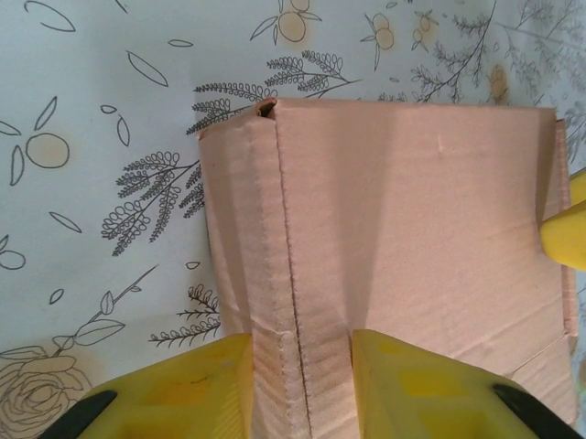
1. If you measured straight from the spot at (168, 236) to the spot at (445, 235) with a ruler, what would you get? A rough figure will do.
Roughly 9 centimetres.
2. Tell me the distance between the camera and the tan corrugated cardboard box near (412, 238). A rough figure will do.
11 centimetres or so.
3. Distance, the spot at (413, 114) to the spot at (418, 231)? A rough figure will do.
Around 3 centimetres.
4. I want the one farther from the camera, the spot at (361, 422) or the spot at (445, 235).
The spot at (445, 235) is the more distant one.
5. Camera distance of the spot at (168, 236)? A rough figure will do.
Approximately 11 centimetres.
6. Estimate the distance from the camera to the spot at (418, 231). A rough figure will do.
I'd estimate 11 centimetres.
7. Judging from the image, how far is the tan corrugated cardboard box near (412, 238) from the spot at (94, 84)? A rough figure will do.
About 10 centimetres.
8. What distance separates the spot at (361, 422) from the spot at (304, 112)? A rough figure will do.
About 7 centimetres.
